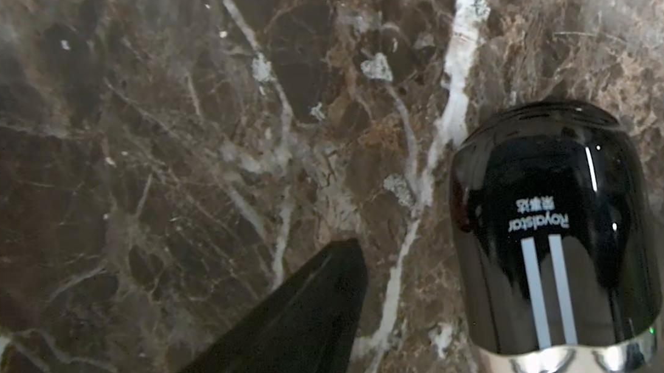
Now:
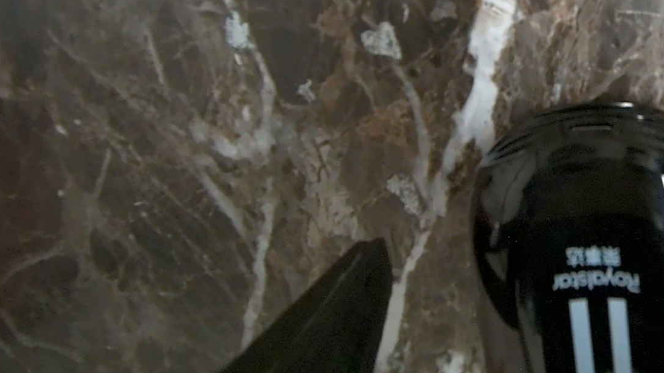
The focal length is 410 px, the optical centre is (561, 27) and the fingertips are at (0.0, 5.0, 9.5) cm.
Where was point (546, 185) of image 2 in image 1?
[501, 158]
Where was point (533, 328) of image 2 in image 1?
[497, 264]
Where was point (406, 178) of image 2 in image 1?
[399, 176]
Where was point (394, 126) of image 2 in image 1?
[388, 134]
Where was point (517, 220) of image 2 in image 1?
[482, 186]
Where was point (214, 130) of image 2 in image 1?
[241, 150]
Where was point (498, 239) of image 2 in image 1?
[469, 200]
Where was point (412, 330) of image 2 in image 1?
[408, 308]
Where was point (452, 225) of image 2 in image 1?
[437, 212]
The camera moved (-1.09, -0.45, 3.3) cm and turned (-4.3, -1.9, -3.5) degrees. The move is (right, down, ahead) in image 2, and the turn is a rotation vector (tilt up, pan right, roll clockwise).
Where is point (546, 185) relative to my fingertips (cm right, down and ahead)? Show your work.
Same point in image 1: (501, 158)
Lens distortion: small
Without the rotation = (501, 158) rotated by (4.3, 1.9, 3.5) degrees = (509, 121)
Parallax in y = 121 - 185 = -64 px
Pixels from centre = 121 - 27 = 94 px
Depth = (focal length × move down - pixels from centre × move ahead) / parallax = (410 × (-0.45) - 94 × 3.3) / (-64) = (-184.5 - 310.2) / (-64) = -494.7 / (-64) = 7.7 cm
Right of the camera ≈ -0.3 cm
Down from the camera ≈ 2.8 cm
Offset = (right, down, depth) - fingertips = (-0.3, 2.8, 7.7) - (0.0, 5.0, 9.5) = (-0.3, -2.2, -1.8) cm
Would the fingertips close on that exact spot? no
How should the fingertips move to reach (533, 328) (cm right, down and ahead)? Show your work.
Same point in image 1: (497, 264)
Lens distortion: small
Without the rotation = (497, 264) rotated by (4.3, 1.9, 3.5) degrees = (500, 220)
Parallax in y = 220 - 328 = -108 px
Pixels from centre = 220 - 27 = 193 px
Depth = (focal length × move down - pixels from centre × move ahead) / parallax = (410 × (-0.45) - 193 × 3.3) / (-108) = (-184.5 - 636.9) / (-108) = -821.4 / (-108) = 7.6 cm
Right of the camera ≈ -0.5 cm
Down from the camera ≈ 5.2 cm
Offset = (right, down, depth) - fingertips = (-0.5, 5.2, 7.6) - (0.0, 5.0, 9.5) = (-0.5, 0.2, -1.9) cm
Would the fingertips close on that exact spot? yes
